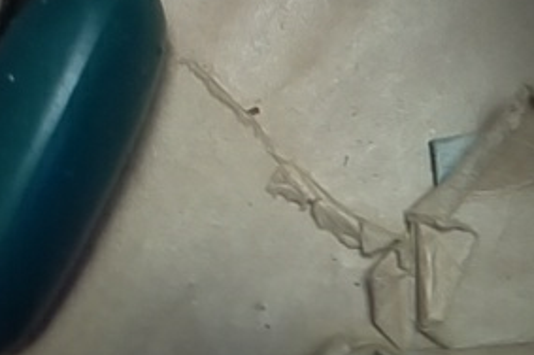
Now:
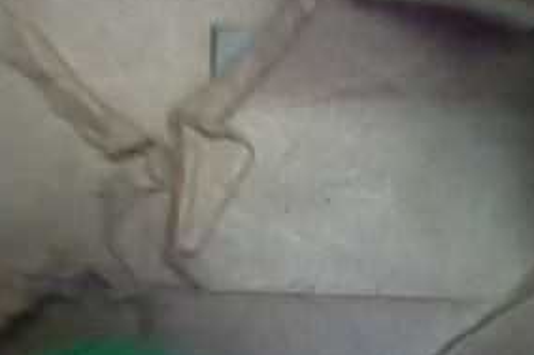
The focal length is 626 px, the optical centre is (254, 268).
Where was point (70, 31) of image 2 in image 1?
[322, 162]
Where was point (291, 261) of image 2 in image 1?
[515, 318]
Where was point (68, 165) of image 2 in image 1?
[332, 264]
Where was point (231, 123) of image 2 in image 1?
[455, 216]
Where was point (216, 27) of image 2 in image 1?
[431, 140]
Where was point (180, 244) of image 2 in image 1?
[430, 316]
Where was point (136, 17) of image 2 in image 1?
[370, 144]
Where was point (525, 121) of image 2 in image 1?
out of view
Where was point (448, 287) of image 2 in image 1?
out of view
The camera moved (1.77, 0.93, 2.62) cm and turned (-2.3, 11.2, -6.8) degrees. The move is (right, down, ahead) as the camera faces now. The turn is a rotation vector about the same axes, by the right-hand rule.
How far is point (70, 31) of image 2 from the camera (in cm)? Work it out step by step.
Same point in image 1: (322, 162)
Lens distortion: small
Corrected for the turn = (322, 162) rotated by (2.3, -11.2, 6.8) degrees = (213, 138)
Disparity in x = 213 - 70 = 143 px
Pixels from centre = 213 - 254 = -41 px
Depth = (focal length * move right - pixels from centre * move ahead) / disparity = (626 * 1.77 - (-41) * 2.62) / 143 = (1108.02 - (-107.42)) / 143 = 1215.44 / 143 = 8.5 cm
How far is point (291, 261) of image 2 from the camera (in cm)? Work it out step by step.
Same point in image 1: (515, 318)
Lens distortion: small
Corrected for the turn = (515, 318) rotated by (2.3, -11.2, 6.8) degrees = (375, 312)
Disparity in x = 375 - 291 = 84 px
Pixels from centre = 375 - 254 = 121 px
Depth = (focal length * move right - pixels from centre * move ahead) / disparity = (626 * 1.77 - 121 * 2.62) / 84 = (1108.02 - 317.02) / 84 = 791 / 84 = 9.4 cm
